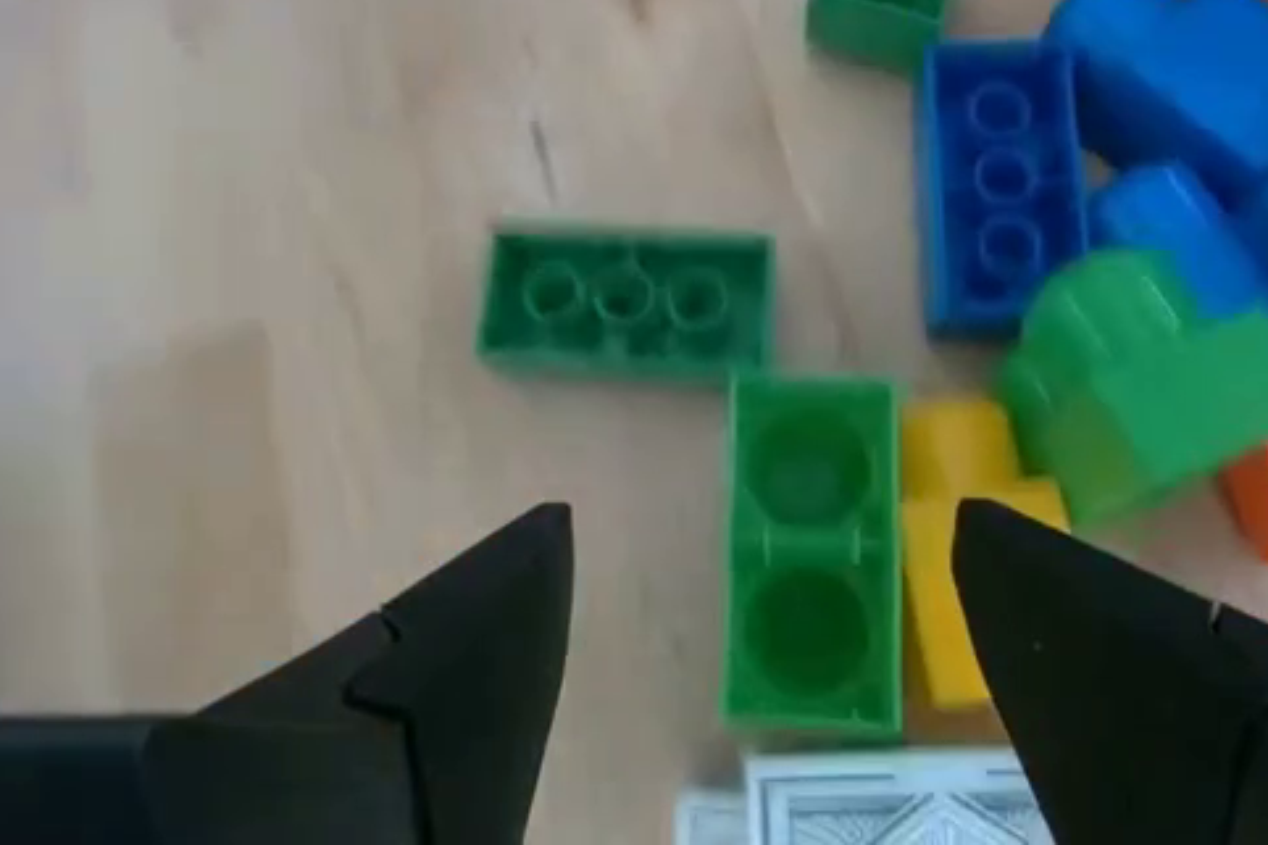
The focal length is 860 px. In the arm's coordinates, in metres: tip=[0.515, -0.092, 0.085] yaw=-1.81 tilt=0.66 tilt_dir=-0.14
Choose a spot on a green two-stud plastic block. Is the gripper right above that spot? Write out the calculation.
Green two-stud plastic block: pixel (811, 548)
Where the gripper would land: (754, 564)
Error right in the picture: about 0.011 m
Error up in the picture: about 0.003 m
Picture right, in the arm's axes = (cos(yaw), sin(yaw)) = (cos(-1.81), sin(-1.81)) = (-0.237, -0.972)
Picture up, in the arm's axes = (-sin(yaw), cos(yaw)) = (0.972, -0.237)
Move = error right * picture right + error up * picture up = 0.011 * (-0.237, -0.972) + 0.003 * (0.972, -0.237) = (0.000, -0.011) m
New position = tip + move = (0.515, -0.092) + (0.000, -0.011) = (0.515, -0.103) m
Length of the move = sqrt(0.000^2 + (-0.011)^2) = 0.011 m
Lined up (within 0.02 m)? 0.011 < 0.02, so yes
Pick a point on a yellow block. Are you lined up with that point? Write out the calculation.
Yellow block: pixel (961, 459)
Where the gripper would land: (754, 564)
Error right in the picture: about 0.040 m
Error up in the picture: about 0.019 m
Picture right, in the arm's axes = (cos(yaw), sin(yaw)) = (cos(-1.81), sin(-1.81)) = (-0.237, -0.972)
Picture up, in the arm's axes = (-sin(yaw), cos(yaw)) = (0.972, -0.237)
Move = error right * picture right + error up * picture up = 0.040 * (-0.237, -0.972) + 0.019 * (0.972, -0.237) = (0.009, -0.043) m
New position = tip + move = (0.515, -0.092) + (0.009, -0.043) = (0.524, -0.135) m
Length of the move = sqrt(0.009^2 + (-0.043)^2) = 0.044 m
Lined up (within 0.02 m)? 0.044 >= 0.02, so no
